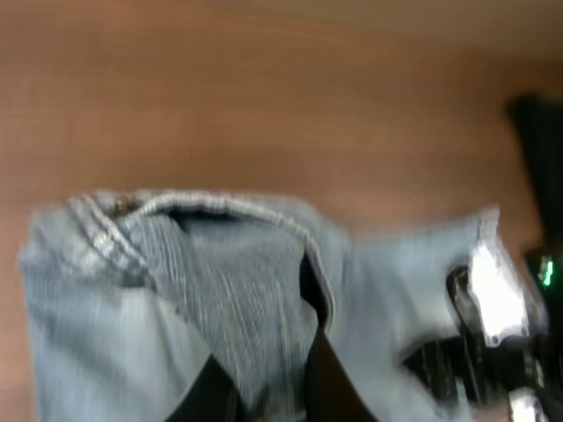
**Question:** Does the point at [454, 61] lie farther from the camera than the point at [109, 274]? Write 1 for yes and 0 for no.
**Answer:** 1

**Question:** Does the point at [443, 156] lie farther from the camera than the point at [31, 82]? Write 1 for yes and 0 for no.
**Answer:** 1

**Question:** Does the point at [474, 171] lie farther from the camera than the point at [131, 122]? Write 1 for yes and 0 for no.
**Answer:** 1

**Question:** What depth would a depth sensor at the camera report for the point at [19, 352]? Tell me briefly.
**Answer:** About 290 mm.

